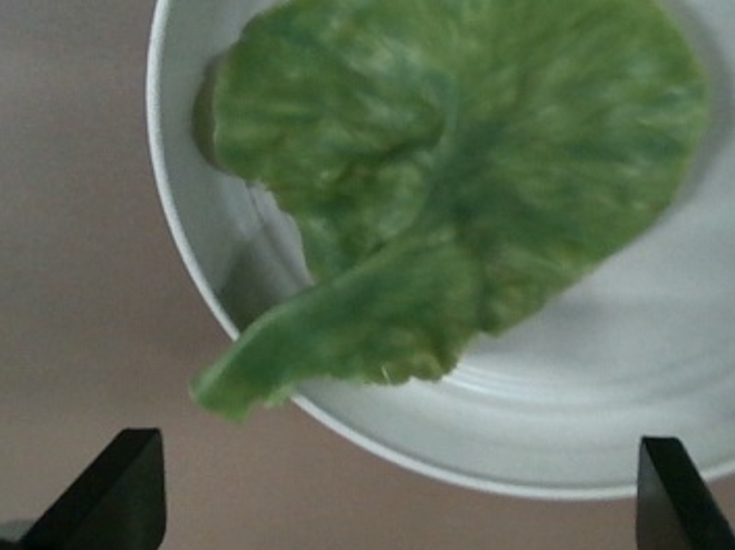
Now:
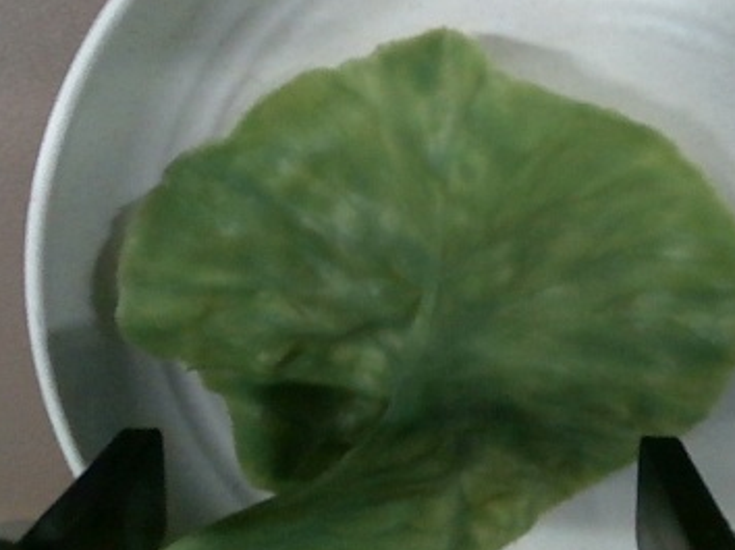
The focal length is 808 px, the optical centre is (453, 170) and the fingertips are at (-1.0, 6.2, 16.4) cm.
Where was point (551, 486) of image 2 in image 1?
[555, 274]
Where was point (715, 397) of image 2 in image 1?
[676, 185]
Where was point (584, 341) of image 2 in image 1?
[574, 147]
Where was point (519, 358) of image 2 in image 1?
[523, 164]
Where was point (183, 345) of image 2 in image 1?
[263, 166]
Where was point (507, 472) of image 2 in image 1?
[520, 263]
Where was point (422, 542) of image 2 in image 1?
[455, 312]
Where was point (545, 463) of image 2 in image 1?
[549, 254]
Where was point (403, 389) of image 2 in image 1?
[434, 193]
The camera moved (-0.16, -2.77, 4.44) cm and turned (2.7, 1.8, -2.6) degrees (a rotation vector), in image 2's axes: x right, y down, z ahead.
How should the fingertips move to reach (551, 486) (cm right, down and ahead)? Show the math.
Same point in image 1: (555, 274)
Lens distortion: small
Corrected for the turn = (555, 274) rotated by (-2.7, -1.8, 2.6) degrees = (524, 317)
Disparity in y = 317 - 486 = -169 px
Pixels from centre = 317 - 170 = 147 px
Depth = (focal length * move down - pixels from centre * move ahead) / disparity = (808 * (-2.77) - 147 * 4.44) / (-169) = (-2238.16 - 652.68) / (-169) = -2890.84 / (-169) = 17.1 cm
Right of the camera = (x - centre x) * depth / focal length = (551 - 453) * 17.1 / 808 = 2.1 cm
Down from the camera = (y - centre y) * depth / focal length = (486 - 170) * 17.1 / 808 = 6.7 cm
From the fingertips = (right, down, depth) - fingertips = (2.1, 6.7, 17.1) - (-1.0, 6.2, 16.4) = (3.1, 0.5, 0.7) cm
If I closed now, would that point be between the fingertips? maybe
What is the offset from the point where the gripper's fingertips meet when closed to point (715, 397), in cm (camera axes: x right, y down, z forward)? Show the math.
Same point in image 1: (676, 185)
Lens distortion: small
Corrected for the turn = (676, 185) rotated by (-2.7, -1.8, 2.6) degrees = (648, 232)
Disparity in y = 232 - 397 = -165 px
Pixels from centre = 232 - 170 = 62 px
Depth = (focal length * move down - pixels from centre * move ahead) / disparity = (808 * (-2.77) - 62 * 4.44) / (-165) = (-2238.16 - 275.28) / (-165) = -2513.44 / (-165) = 15.2 cm
Right of the camera = (x - centre x) * depth / focal length = (715 - 453) * 15.2 / 808 = 4.9 cm
Down from the camera = (y - centre y) * depth / focal length = (397 - 170) * 15.2 / 808 = 4.3 cm
From the fingertips = (right, down, depth) - fingertips = (4.9, 4.3, 15.2) - (-1.0, 6.2, 16.4) = (5.9, -1.9, -1.2) cm
If I closed now, would that point be between the fingertips? no
